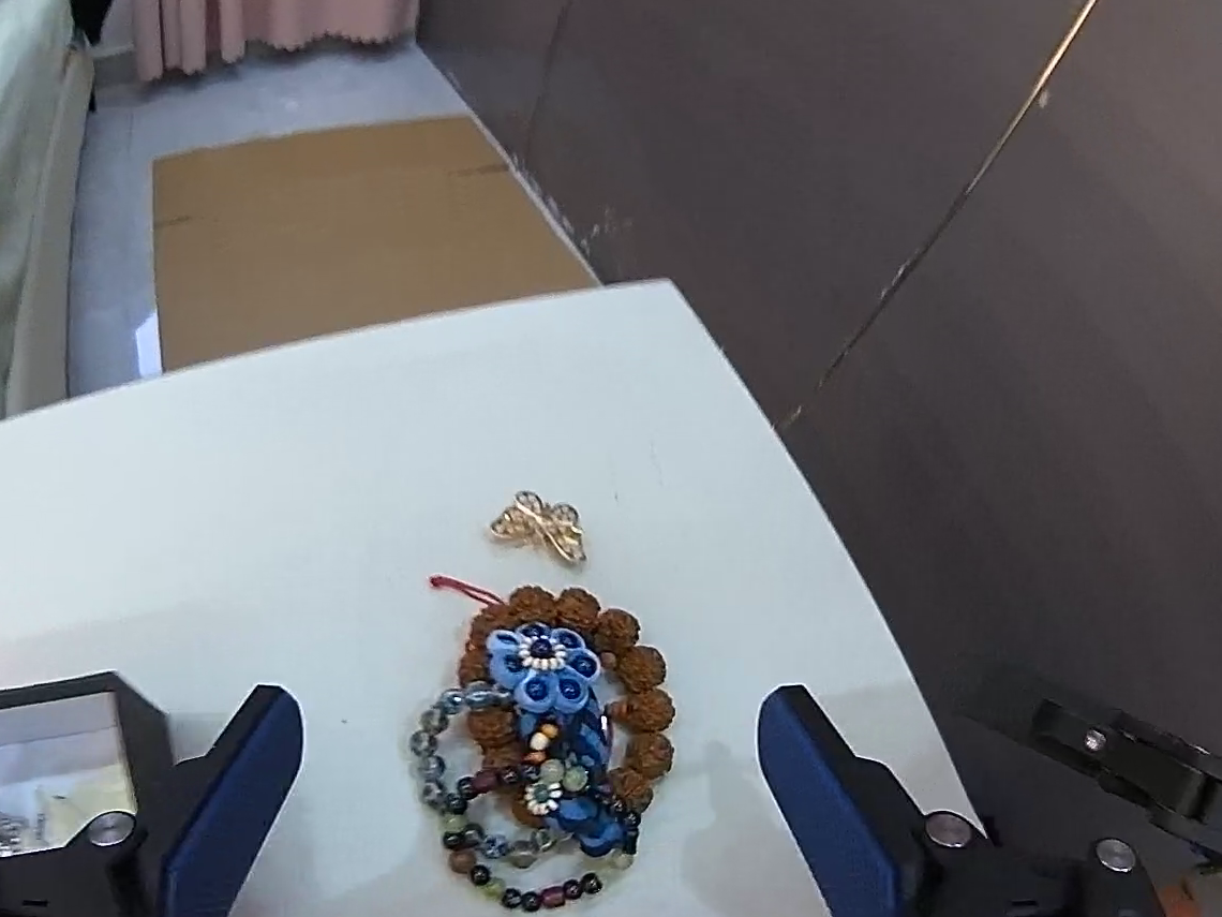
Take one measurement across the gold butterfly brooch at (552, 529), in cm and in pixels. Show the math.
Physical size ≈ 3.7 cm
Edge pixels: (500, 512), (583, 540)
Apparent size = √((583 − 500)² + (540 − 512)²) = 88 px
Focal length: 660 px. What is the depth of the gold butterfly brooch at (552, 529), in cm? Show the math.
Distance from the camera = focal length × physical size / apparent size = 660 × 3.7 / 88 = 27.8 cm
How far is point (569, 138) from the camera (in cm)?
98.1
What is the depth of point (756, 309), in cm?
75.0
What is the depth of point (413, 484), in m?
0.280
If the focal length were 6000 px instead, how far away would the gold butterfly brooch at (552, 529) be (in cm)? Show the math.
Distance from the camera = focal length × physical size / apparent size = 6000 × 3.7 / 88 = 252.3 cm
